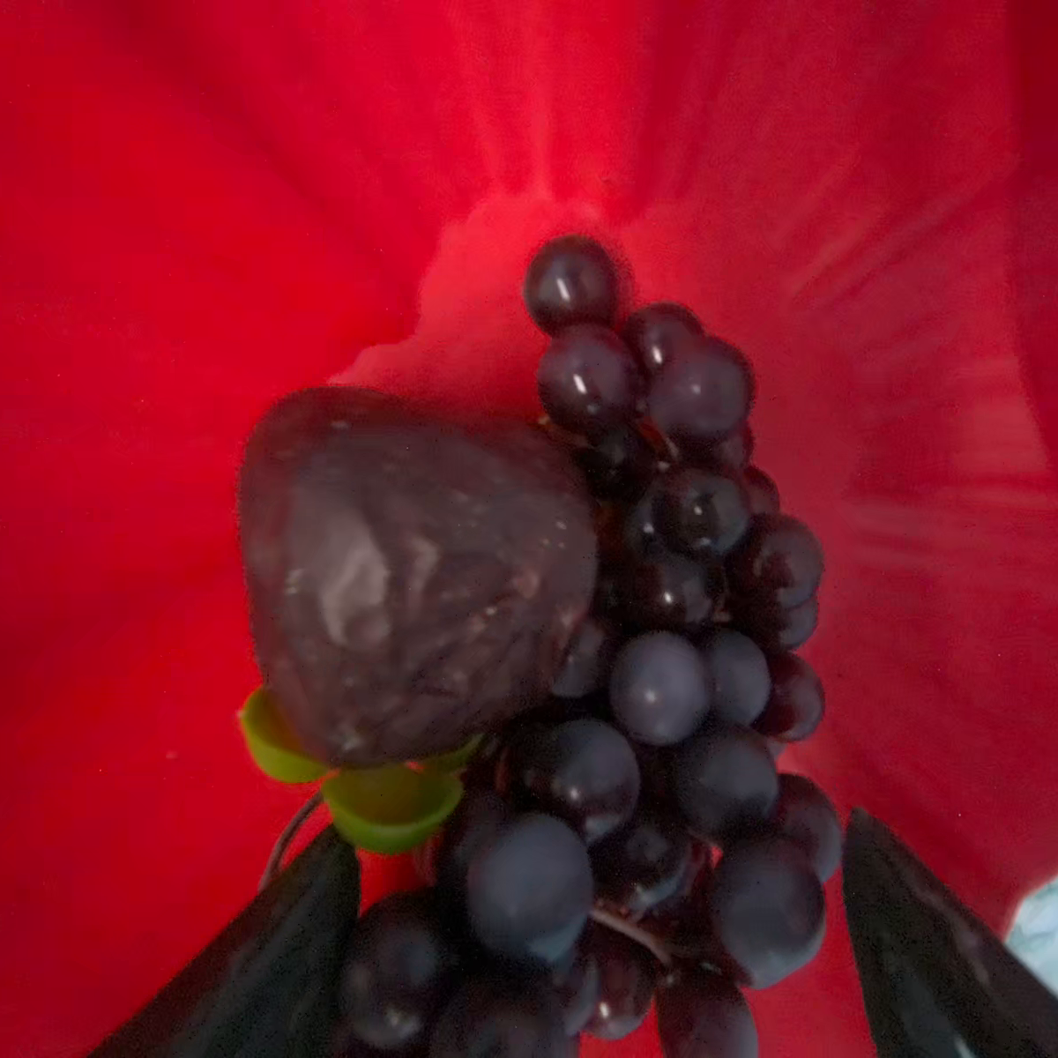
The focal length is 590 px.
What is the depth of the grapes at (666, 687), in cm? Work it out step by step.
Real span: about 1.6 cm
Endpoints: (609, 696), (706, 681)
Span in the image = sqrt((706 - 609)^2 + (696 - 681)^2) = 98 px
Distance = focal length * real span / span in the image = 590 * 1.6 / 98 = 9.6 cm
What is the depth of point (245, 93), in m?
0.082
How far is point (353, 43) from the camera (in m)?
0.088
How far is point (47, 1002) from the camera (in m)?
0.088
